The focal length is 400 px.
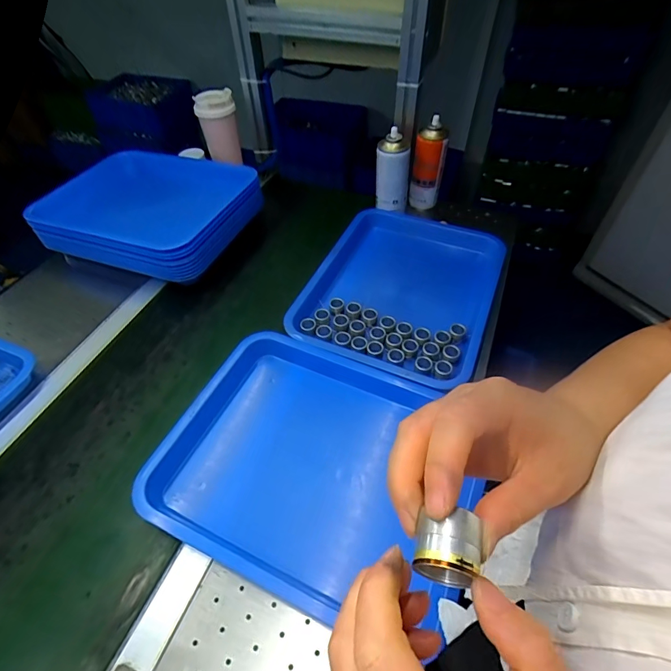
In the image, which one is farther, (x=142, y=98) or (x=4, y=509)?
(x=142, y=98)

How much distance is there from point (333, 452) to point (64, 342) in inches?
19.06

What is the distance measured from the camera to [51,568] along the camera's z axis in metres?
0.461

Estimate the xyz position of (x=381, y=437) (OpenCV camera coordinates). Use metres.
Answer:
(0.063, 0.138, 0.545)

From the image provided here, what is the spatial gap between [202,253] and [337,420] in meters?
0.399

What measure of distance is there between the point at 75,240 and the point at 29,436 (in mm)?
354

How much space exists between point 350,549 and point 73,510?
0.347 metres

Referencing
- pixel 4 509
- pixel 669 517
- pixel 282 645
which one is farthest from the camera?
pixel 4 509

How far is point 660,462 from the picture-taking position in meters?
0.179

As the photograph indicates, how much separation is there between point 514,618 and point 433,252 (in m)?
0.762

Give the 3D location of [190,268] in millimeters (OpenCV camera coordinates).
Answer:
(-260, -121, 723)

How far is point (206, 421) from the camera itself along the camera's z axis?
0.543 metres

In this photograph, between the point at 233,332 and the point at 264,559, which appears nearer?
the point at 264,559

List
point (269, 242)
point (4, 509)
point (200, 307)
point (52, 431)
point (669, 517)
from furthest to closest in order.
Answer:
point (269, 242) > point (200, 307) > point (52, 431) > point (4, 509) > point (669, 517)

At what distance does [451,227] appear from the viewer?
81.4 centimetres

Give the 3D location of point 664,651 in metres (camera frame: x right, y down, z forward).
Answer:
(0.122, 0.117, 0.150)

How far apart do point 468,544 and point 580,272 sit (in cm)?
201.1

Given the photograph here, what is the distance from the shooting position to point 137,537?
0.481 metres

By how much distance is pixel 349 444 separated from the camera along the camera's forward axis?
0.551 m

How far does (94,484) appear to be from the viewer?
0.524m

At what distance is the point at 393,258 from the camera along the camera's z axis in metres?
0.853

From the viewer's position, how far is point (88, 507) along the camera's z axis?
50.4cm

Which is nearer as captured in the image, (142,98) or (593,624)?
(593,624)
